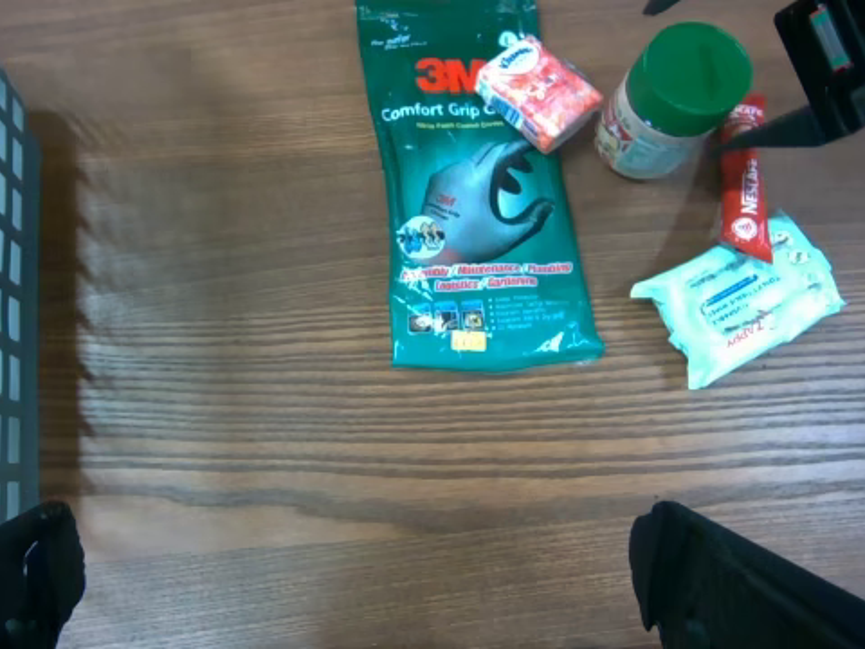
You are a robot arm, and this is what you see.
1. To slide the jar toward the centre of the photo, which side of it should I push, left or right?
right
2. Which of the jar or the red packet at (743, 190) would a wiper moving downward from the image's top border reach sooner?
the jar
